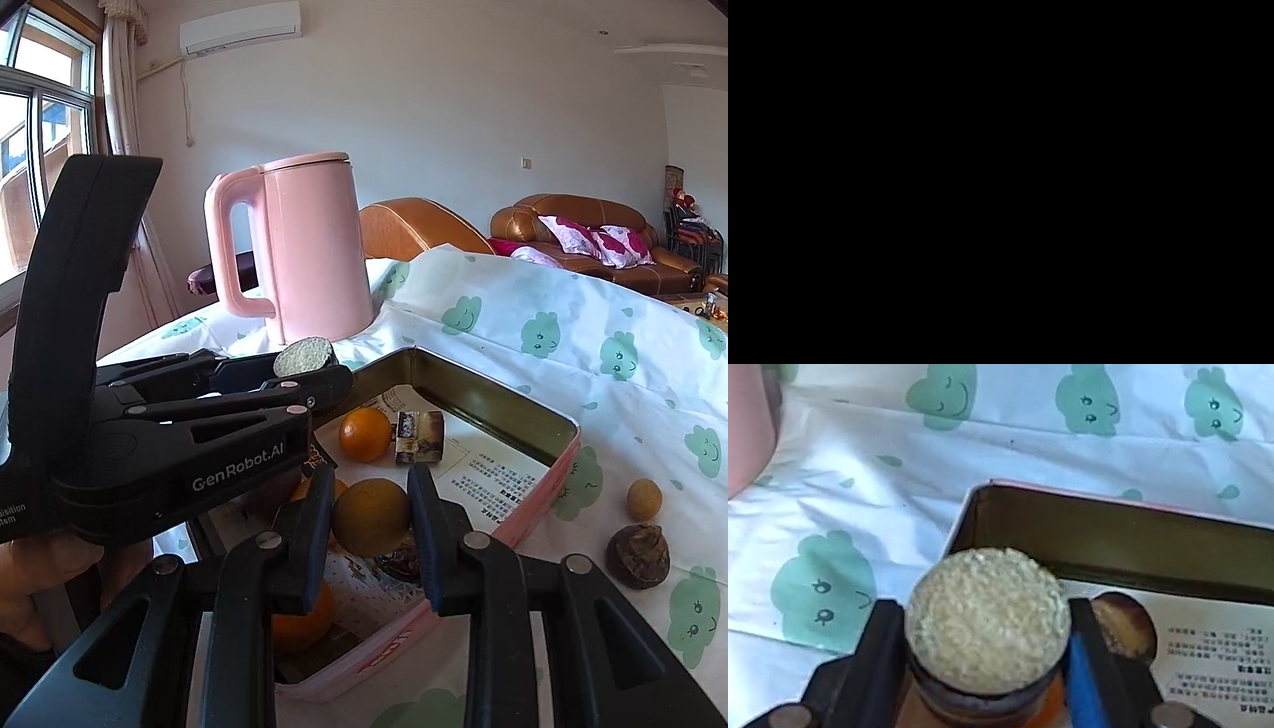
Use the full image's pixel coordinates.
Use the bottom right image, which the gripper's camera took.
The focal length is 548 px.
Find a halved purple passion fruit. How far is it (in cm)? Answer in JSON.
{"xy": [986, 621], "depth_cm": 10.5}
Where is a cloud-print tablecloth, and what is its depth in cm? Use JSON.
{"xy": [1087, 401], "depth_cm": 36.1}
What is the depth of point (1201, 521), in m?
0.204
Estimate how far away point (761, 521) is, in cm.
25.0
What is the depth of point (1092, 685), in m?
0.088
